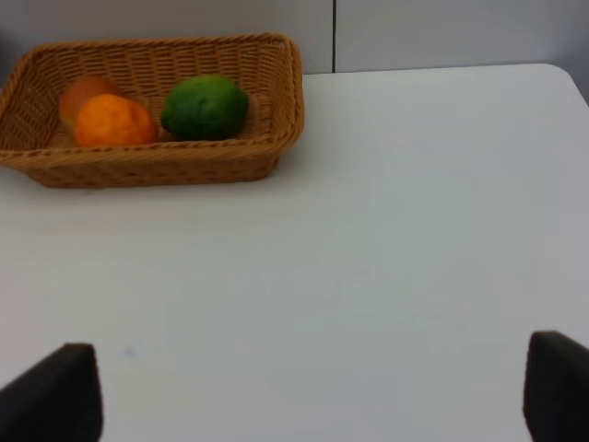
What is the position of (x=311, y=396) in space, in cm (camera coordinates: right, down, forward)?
(1.2, 12.5, 40.0)

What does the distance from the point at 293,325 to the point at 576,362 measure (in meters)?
0.35

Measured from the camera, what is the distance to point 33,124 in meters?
0.59

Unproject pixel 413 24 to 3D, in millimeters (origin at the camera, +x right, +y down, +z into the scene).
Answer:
(135, -224, 643)

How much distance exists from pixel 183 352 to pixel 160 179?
0.613ft

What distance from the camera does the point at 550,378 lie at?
10.7 cm

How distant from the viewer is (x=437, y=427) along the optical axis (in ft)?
1.25

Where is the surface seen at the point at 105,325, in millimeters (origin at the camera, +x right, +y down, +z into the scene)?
(-149, 83, 447)

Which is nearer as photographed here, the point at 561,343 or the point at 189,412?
the point at 561,343

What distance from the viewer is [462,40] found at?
0.66m

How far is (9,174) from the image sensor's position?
0.57 meters

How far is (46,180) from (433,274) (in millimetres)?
368

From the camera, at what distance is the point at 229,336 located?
0.44 m

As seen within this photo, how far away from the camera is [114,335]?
0.44 metres

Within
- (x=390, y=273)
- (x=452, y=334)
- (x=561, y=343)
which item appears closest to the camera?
(x=561, y=343)

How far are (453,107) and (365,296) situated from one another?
281 mm

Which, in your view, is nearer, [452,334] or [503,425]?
[503,425]

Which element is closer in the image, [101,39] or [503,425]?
[503,425]

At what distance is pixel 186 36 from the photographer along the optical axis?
0.65 m

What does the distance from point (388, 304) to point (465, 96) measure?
309 millimetres

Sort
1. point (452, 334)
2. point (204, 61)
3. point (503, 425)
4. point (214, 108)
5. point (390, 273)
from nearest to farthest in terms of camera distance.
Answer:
point (503, 425)
point (452, 334)
point (390, 273)
point (214, 108)
point (204, 61)

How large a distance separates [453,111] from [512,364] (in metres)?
0.31

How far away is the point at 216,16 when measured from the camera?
2.078 feet
